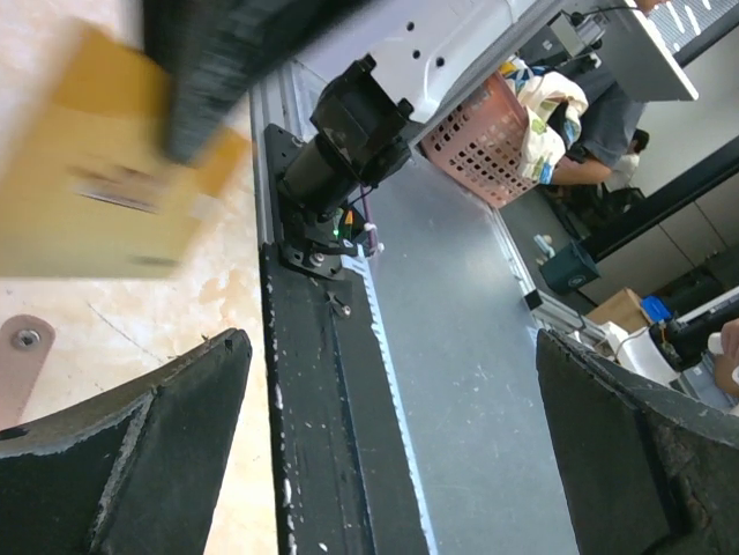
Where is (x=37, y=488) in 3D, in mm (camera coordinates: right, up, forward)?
(-41, -26, 63)

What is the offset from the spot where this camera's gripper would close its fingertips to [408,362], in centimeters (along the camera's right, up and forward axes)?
(3.1, -6.1, 32.5)

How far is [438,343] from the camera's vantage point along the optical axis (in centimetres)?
53.7

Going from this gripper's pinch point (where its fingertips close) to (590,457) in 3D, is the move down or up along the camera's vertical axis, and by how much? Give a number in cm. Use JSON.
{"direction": "down", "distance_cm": 2.0}

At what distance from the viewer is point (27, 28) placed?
15.07 inches

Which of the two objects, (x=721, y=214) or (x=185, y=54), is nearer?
(x=185, y=54)

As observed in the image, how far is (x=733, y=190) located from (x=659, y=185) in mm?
540

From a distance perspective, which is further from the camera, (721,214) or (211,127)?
(721,214)

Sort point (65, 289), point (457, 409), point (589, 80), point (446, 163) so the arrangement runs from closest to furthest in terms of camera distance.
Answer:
point (65, 289) < point (457, 409) < point (446, 163) < point (589, 80)

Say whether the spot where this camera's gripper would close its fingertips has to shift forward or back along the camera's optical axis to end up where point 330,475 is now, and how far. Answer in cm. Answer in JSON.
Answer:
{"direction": "forward", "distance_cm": 18.9}

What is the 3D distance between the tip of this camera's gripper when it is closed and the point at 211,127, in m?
0.076

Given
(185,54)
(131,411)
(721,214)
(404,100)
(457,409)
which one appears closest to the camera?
(131,411)

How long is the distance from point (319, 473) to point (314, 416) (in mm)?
40

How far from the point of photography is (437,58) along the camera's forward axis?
1.268 ft

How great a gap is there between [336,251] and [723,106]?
15.699 feet

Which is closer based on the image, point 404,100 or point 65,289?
point 65,289

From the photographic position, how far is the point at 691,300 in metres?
4.055

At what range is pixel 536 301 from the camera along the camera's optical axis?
813mm

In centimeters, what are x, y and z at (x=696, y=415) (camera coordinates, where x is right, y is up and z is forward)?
(5.6, -2.4, 8.2)

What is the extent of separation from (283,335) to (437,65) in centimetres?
24.3

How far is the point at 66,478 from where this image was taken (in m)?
0.068

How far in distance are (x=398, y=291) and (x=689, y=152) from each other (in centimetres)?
454.2

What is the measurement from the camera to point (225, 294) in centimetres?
37.0

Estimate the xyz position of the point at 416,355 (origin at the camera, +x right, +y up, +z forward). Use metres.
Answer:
(0.047, -0.077, 0.493)

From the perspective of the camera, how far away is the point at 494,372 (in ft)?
1.936

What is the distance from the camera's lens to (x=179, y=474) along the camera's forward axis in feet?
0.338

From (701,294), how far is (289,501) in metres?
4.665
